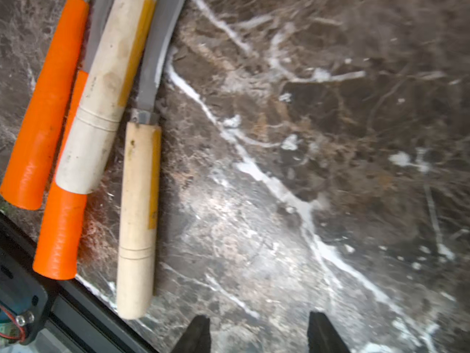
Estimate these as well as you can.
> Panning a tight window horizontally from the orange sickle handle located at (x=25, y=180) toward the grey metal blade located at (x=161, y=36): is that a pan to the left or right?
right
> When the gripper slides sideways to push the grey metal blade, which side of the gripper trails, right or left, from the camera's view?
right
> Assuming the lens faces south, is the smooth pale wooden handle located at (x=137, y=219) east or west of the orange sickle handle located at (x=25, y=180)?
west
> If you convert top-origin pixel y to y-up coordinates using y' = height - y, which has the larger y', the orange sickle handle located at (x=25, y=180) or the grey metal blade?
the grey metal blade
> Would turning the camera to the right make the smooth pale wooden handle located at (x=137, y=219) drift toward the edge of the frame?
yes
